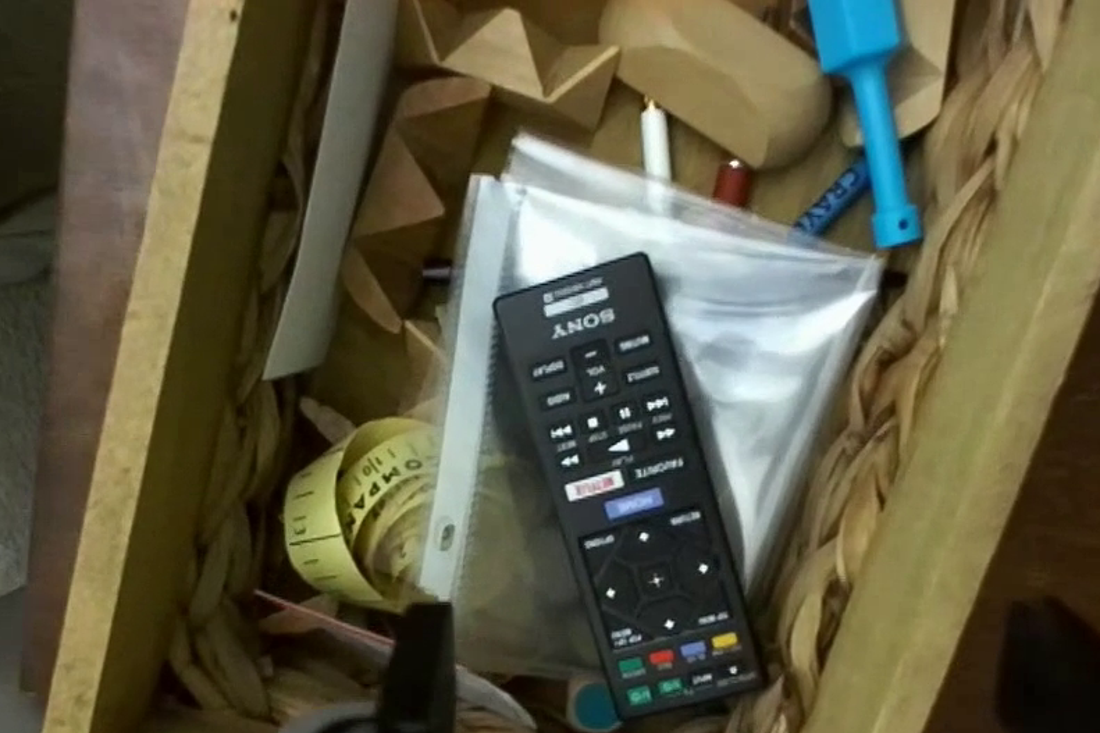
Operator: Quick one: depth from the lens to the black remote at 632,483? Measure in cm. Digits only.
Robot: 28.3
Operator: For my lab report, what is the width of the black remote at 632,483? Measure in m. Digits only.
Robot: 0.043
